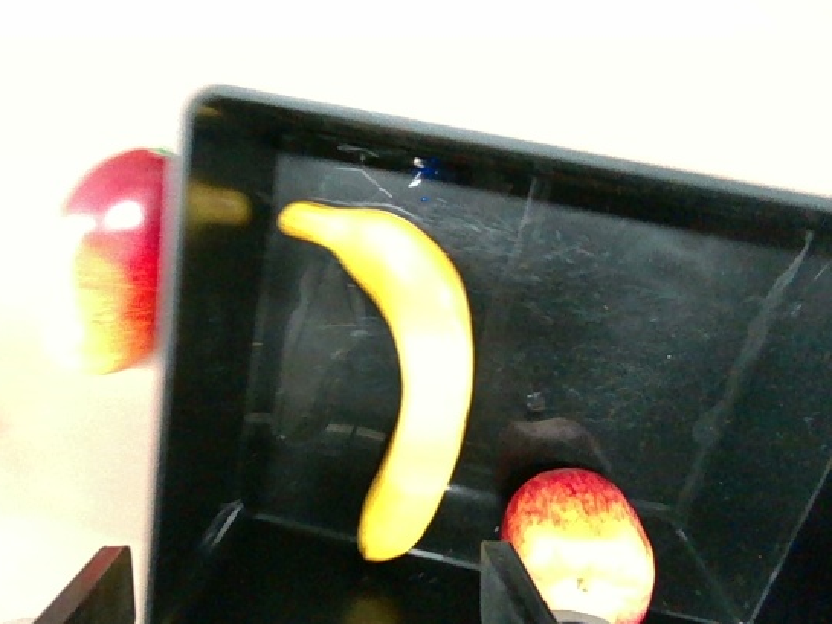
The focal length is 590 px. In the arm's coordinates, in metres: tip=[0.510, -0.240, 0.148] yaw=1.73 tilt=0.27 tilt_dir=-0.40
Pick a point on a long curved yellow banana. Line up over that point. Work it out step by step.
Long curved yellow banana: pixel (406, 273)
Spot straight below the gripper: (370, 359)
Gap right in the picture ≈ 0.020 m
Gap up in the picture ≈ 0.054 m
Picture right, in the arm's axes = (cos(yaw), sin(yaw)) = (cos(1.73), sin(1.73)) = (-0.159, 0.987)
Picture up, in the arm's axes = (-sin(yaw), cos(yaw)) = (-0.987, -0.159)
Move = gap right × picture right + gap up × picture up = 0.020 × (-0.159, 0.987) + 0.054 × (-0.987, -0.159) = (-0.056, 0.011) m
Target = tip + move = (0.510, -0.240) + (-0.056, 0.011) = (0.454, -0.229) m
Length of the move = √((-0.056)² + 0.011²) = 0.057 m
Lined up to begin with (within 0.02 m)? 0.057 ≥ 0.02, so no
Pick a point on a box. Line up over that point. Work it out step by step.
Box: pixel (651, 304)
Spot straight below the gripper: (370, 359)
Gap right in the picture ≈ 0.136 m
Gap up in the picture ≈ 0.032 m
Picture right, in the arm's axes = (cos(yaw), sin(yaw)) = (cos(1.73), sin(1.73)) = (-0.159, 0.987)
Picture up, in the arm's axes = (-sin(yaw), cos(yaw)) = (-0.987, -0.159)
Move = gap right × picture right + gap up × picture up = 0.136 × (-0.159, 0.987) + 0.032 × (-0.987, -0.159) = (-0.053, 0.129) m
Target = tip + move = (0.510, -0.240) + (-0.053, 0.129) = (0.457, -0.111) m
Length of the move = √((-0.053)² + 0.129²) = 0.139 m
Lined up to begin with (within 0.02 m)? 0.139 ≥ 0.02, so no
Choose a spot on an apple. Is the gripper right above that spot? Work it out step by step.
Apple: pixel (573, 525)
Spot straight below the gripper: (370, 359)
Gap right in the picture ≈ 0.096 m
Gap up in the picture ≈ -0.056 m
Picture right, in the arm's axes = (cos(yaw), sin(yaw)) = (cos(1.73), sin(1.73)) = (-0.159, 0.987)
Picture up, in the arm's axes = (-sin(yaw), cos(yaw)) = (-0.987, -0.159)
Move = gap right × picture right + gap up × picture up = 0.096 × (-0.159, 0.987) + (-0.056) × (-0.987, -0.159) = (0.040, 0.104) m
Target = tip + move = (0.510, -0.240) + (0.040, 0.104) = (0.550, -0.136) m
Length of the move = √(0.040² + 0.104²) = 0.111 m
Lined up (within 0.02 m)? 0.111 ≥ 0.02, so no
